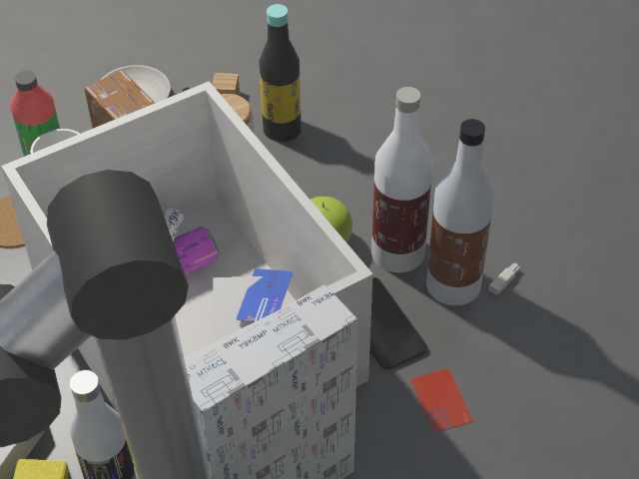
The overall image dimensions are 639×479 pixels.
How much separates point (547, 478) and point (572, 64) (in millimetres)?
783

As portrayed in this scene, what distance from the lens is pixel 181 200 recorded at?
1725 millimetres

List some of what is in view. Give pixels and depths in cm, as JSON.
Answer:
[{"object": "bottle", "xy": [280, 80], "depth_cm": 175.7}]

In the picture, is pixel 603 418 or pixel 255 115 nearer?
pixel 603 418

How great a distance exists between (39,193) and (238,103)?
337 mm

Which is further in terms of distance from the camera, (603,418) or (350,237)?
(350,237)

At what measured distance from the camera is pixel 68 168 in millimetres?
1562

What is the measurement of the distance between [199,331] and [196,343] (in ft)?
0.07

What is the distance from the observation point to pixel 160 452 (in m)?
0.96

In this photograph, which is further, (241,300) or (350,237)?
(350,237)

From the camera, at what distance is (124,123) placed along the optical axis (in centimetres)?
156.4

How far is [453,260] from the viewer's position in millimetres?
1569

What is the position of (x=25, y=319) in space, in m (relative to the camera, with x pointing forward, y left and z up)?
(0.809, 0.200, -0.055)

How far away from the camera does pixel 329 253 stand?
145.1cm

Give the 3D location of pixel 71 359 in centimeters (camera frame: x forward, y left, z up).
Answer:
(158.4, 33.0, -16.0)

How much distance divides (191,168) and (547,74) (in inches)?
25.04

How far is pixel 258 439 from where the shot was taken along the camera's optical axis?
1267 millimetres

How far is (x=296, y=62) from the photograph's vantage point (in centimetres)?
175.5
